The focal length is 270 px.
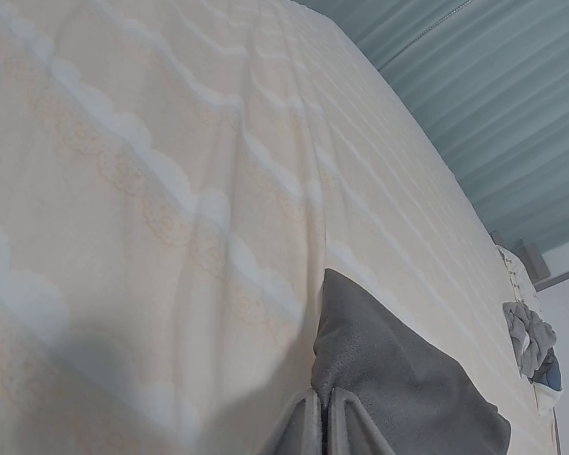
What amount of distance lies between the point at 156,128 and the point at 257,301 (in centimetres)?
9.7

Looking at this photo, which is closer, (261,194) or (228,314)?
(228,314)

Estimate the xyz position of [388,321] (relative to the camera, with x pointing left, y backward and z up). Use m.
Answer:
(-0.063, -0.146, -0.057)

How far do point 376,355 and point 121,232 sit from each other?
0.129 meters

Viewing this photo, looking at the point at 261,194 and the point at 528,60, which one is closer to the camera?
the point at 261,194

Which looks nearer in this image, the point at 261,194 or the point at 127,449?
the point at 127,449

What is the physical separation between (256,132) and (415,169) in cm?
43.4

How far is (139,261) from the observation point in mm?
92

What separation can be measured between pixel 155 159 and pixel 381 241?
0.637 feet

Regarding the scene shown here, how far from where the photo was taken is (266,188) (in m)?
0.155

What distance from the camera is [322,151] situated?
235 millimetres

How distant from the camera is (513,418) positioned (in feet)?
0.991

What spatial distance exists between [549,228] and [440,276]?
1.848 metres

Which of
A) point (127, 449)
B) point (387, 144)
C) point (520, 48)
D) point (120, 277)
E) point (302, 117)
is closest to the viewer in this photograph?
point (127, 449)

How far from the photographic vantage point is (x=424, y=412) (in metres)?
0.129

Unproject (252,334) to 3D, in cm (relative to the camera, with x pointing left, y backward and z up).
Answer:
(1.4, -10.6, -4.4)

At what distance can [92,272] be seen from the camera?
0.262 feet

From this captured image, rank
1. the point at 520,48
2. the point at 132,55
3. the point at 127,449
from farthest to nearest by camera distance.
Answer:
the point at 520,48, the point at 132,55, the point at 127,449

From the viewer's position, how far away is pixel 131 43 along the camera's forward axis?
14.0cm

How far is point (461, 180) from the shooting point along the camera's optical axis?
138.9 cm

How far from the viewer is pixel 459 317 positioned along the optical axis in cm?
29.1

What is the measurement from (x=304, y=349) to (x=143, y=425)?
0.253 ft

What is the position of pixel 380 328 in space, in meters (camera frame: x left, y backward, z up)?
(-0.053, -0.133, -0.056)
